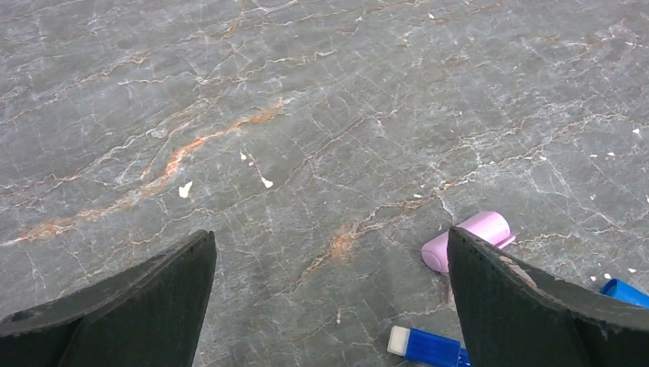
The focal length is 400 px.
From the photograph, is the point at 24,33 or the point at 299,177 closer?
the point at 299,177

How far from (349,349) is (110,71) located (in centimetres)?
24.5

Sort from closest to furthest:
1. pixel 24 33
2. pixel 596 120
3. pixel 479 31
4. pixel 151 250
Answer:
pixel 151 250 → pixel 596 120 → pixel 479 31 → pixel 24 33

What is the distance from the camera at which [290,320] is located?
7.55 inches

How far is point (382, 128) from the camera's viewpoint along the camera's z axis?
0.245 metres

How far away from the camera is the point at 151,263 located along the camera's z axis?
0.111 metres

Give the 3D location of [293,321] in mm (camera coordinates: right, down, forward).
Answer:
(-15, 67, 191)

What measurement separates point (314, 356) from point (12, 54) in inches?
11.97

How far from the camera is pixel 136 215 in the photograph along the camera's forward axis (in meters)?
0.225

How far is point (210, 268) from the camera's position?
0.143m

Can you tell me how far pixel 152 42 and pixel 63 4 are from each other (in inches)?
3.70

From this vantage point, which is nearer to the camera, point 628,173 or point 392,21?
point 628,173

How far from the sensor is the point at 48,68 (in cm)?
28.6

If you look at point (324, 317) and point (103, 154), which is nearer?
point (324, 317)

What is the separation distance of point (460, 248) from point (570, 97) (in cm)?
17.8

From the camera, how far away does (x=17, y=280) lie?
21.0cm

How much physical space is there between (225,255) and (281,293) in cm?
3.7

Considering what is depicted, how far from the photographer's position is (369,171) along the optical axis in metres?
0.231

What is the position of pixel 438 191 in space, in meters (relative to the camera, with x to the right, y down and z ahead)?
(0.064, 0.005, 0.221)

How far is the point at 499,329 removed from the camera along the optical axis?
0.331 ft

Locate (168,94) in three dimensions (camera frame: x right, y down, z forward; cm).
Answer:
(-10.4, -5.9, 26.8)

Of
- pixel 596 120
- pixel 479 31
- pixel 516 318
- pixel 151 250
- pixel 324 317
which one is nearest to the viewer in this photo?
pixel 516 318

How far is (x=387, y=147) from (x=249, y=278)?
4.28 inches
